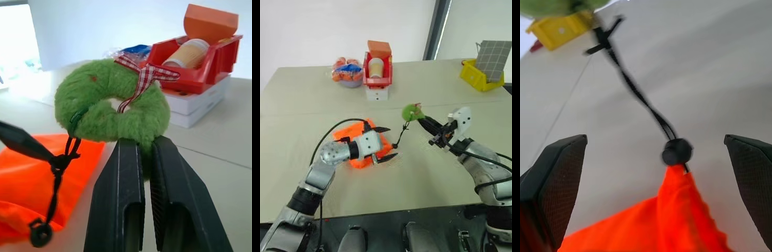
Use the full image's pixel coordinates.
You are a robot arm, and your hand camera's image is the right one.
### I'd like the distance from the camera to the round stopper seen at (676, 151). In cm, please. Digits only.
11.9

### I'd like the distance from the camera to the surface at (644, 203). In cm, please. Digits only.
15.2

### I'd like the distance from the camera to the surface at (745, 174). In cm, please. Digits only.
8.6

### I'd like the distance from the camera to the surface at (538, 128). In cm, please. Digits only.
32.2

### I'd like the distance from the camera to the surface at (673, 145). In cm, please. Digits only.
12.1

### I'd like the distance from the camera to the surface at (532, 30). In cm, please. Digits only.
54.7

